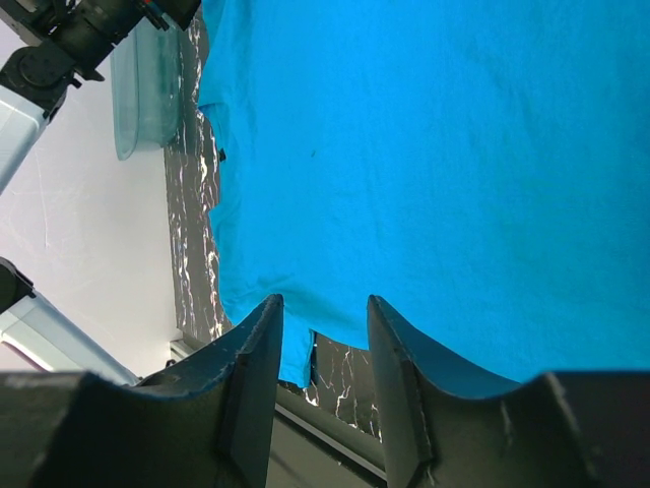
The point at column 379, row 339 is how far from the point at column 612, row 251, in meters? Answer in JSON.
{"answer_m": 0.135}
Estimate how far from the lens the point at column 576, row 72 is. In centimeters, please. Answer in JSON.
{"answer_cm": 18.5}
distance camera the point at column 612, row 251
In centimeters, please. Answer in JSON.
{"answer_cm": 17.8}
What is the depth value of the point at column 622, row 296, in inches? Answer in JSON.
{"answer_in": 7.0}
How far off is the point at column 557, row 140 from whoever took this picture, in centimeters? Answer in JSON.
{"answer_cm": 19.4}
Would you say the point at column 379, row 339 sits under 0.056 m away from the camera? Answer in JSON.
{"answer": false}
